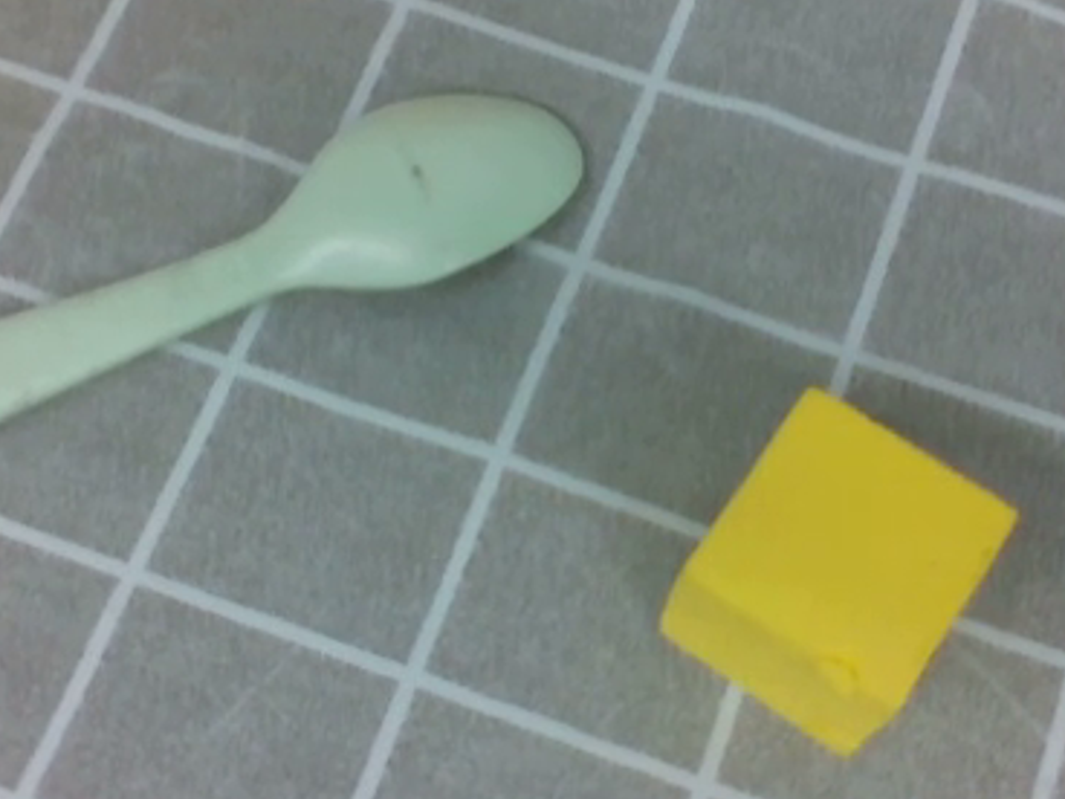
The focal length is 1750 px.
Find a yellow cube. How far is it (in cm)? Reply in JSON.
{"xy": [826, 586], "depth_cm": 24.6}
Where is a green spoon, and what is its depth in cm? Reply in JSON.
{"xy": [426, 186], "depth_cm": 29.3}
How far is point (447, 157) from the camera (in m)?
0.295
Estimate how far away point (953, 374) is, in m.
0.297
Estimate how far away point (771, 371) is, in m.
0.297
